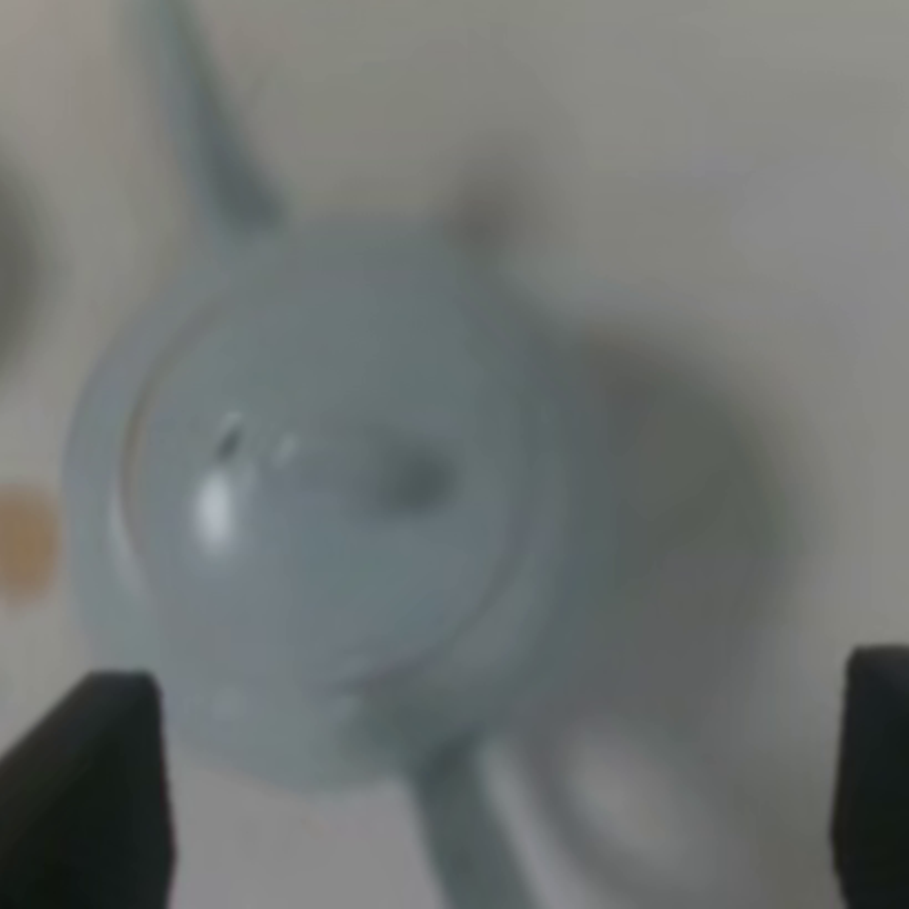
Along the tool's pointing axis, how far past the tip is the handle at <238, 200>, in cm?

about 12.9 cm

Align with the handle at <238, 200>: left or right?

left

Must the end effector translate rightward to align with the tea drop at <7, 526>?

no

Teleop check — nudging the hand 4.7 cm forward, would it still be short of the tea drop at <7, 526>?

yes

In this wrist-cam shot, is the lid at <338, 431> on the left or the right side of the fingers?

left

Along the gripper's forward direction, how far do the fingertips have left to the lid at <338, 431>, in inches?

about 4.1 in

